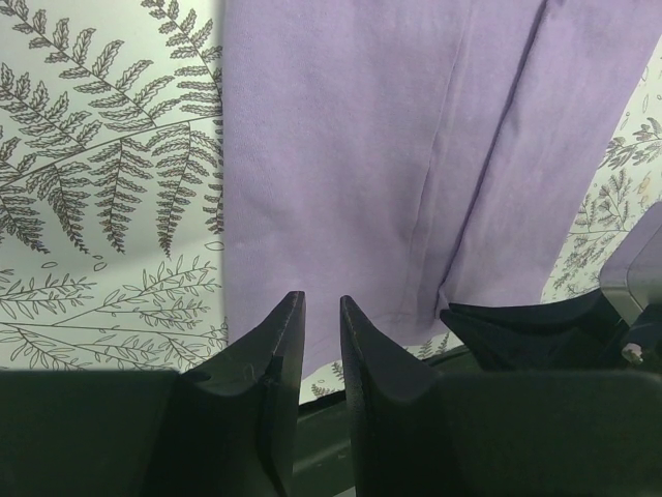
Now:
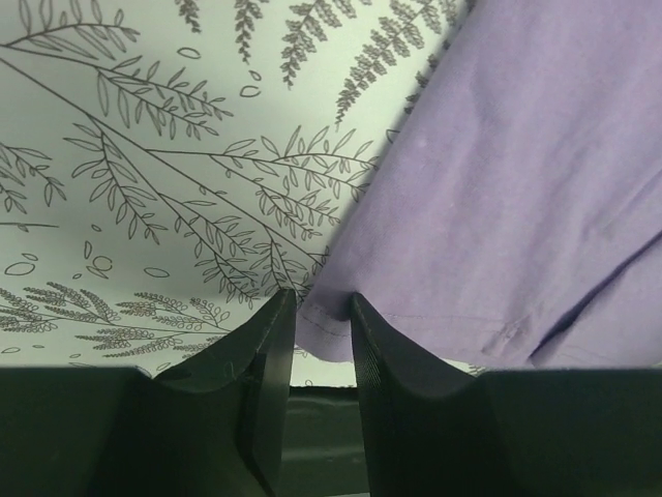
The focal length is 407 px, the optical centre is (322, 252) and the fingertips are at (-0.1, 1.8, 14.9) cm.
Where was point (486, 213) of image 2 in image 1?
[318, 260]
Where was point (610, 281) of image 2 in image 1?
[457, 249]
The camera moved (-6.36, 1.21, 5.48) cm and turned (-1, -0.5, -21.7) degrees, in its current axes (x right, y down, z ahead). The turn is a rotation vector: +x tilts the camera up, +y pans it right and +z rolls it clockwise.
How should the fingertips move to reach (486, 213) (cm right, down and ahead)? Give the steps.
Same point in image 1: (318, 260)
Lens distortion: small
With the camera's turn undone = (318, 260) rotated by (1, 0.5, 21.7) degrees = (320, 252)
Shift in x = 320 - 486 = -166 px
Pixels from centre = 320 - 322 = -2 px
Depth = (focal length · move right - pixels from centre · move ahead) / shift = (407 · (-6.36) - (-2) · 5.48) / (-166) = (-2588.52 - (-10.96)) / (-166) = -2577.56 / (-166) = 15.5 cm
Right of the camera = (x - centre x) · depth / focal length = (486 - 322) · 15.5 / 407 = 6.2 cm
Down from the camera = (y - centre y) · depth / focal length = (213 - 252) · 15.5 / 407 = -1.5 cm
Offset = (right, down, depth) - fingertips = (6.2, -1.5, 15.5) - (-0.1, 1.8, 14.9) = (6.3, -3.3, 0.6) cm
Between the fingers? no
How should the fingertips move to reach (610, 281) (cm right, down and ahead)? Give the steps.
Same point in image 1: (457, 249)
Lens distortion: small
With the camera's turn undone = (457, 249) rotated by (1, 0.5, 21.7) degrees = (454, 293)
Shift in x = 454 - 610 = -156 px
Pixels from centre = 454 - 322 = 132 px
Depth = (focal length · move right - pixels from centre · move ahead) / shift = (407 · (-6.36) - 132 · 5.48) / (-156) = (-2588.52 - 723.36) / (-156) = -3311.88 / (-156) = 21.2 cm
Right of the camera ≈ 15.2 cm
Down from the camera ≈ 1.5 cm
Offset = (right, down, depth) - fingertips = (15.2, 1.5, 21.2) - (-0.1, 1.8, 14.9) = (15.3, -0.3, 6.3) cm
Between the fingers? no
